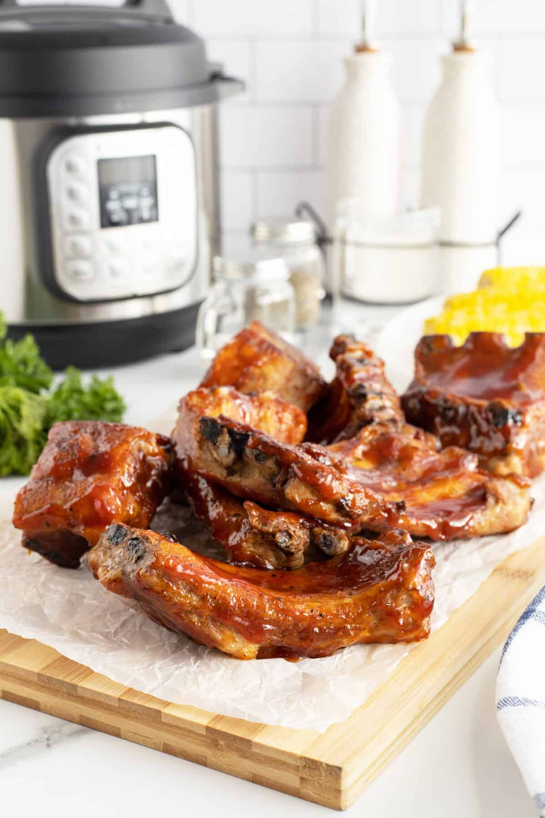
In this photo, does the digital display screen @ [127, 191] lie less than 0.5 m from the point the shot was taken from?
A. No
B. Yes
Answer: A
In this photo, does the pressure cooker control panel @ [122, 212] lie less than 0.73 m from the point the shot was taken from?
A. No
B. Yes
Answer: A
In this photo, does the glass spice jar @ [296, 261] lie less than 0.5 m from the point the shot was taken from?
A. No
B. Yes
Answer: A
In this photo, does the spot at [226, 603] lie less than 1.4 m from the point the shot was taken from?
A. Yes
B. No
Answer: A
In this photo, does the spot at [403, 297] lie less than 0.6 m from the point the shot was taken from?
A. No
B. Yes
Answer: A
